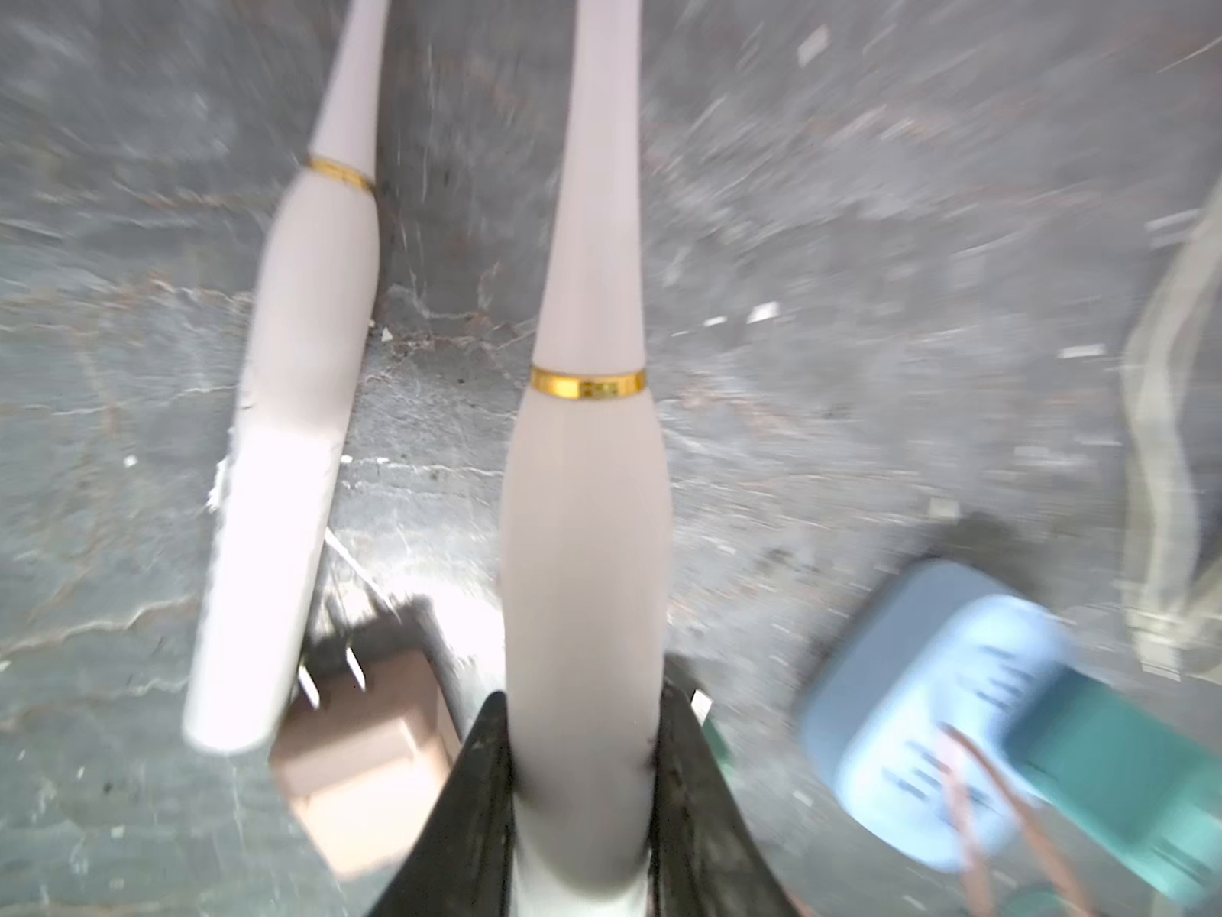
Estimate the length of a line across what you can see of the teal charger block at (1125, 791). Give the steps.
True size: about 3.9 cm
Opposite edges: (1090, 836), (1173, 732)
Size in pixels = sqrt((1173 - 1090)^2 + (836 - 732)^2) = 133 px
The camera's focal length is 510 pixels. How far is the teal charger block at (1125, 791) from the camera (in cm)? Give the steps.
Depth = focal length * true size / size in pixels = 510 * 3.9 / 133 = 15.0 cm
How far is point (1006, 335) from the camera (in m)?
0.181
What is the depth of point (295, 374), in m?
0.114
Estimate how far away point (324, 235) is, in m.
0.109
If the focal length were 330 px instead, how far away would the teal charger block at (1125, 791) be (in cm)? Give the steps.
Depth = focal length * true size / size in pixels = 330 * 3.9 / 133 = 9.7 cm
